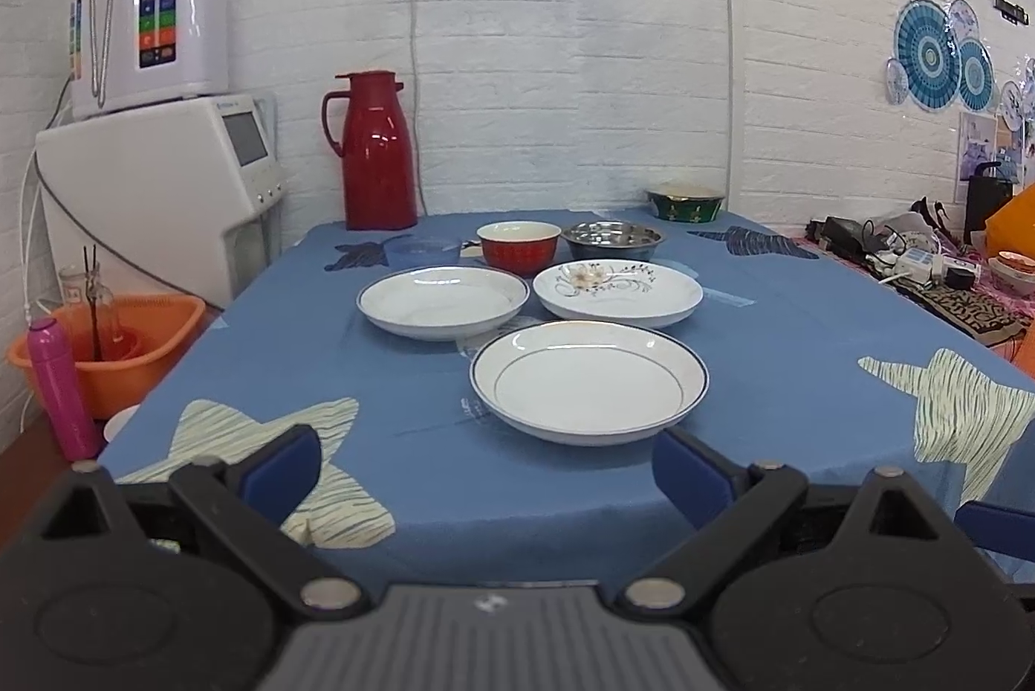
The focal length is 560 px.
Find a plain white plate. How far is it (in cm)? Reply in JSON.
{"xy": [439, 301], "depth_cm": 59.8}
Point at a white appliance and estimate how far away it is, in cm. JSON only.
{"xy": [174, 184], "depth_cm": 79.7}
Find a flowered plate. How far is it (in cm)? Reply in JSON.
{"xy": [617, 291], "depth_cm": 62.1}
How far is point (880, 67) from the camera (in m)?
1.063
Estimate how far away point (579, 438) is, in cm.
33.3
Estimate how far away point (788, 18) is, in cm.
101.6
